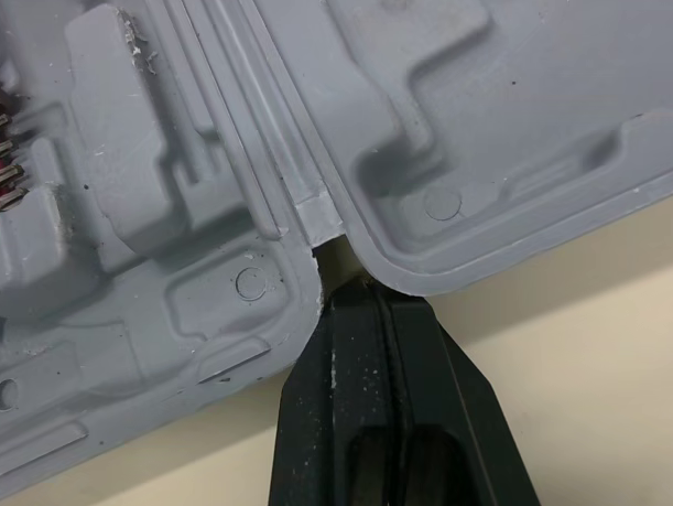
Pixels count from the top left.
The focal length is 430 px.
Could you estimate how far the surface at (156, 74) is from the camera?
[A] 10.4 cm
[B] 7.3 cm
A
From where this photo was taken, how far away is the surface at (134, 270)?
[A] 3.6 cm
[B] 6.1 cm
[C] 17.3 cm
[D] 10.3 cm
D
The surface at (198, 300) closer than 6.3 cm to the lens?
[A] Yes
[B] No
B
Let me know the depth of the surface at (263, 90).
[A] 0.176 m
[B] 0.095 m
B
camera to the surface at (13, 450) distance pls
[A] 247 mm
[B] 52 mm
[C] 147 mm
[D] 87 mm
D
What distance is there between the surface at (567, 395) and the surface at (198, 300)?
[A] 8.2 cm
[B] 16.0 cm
A
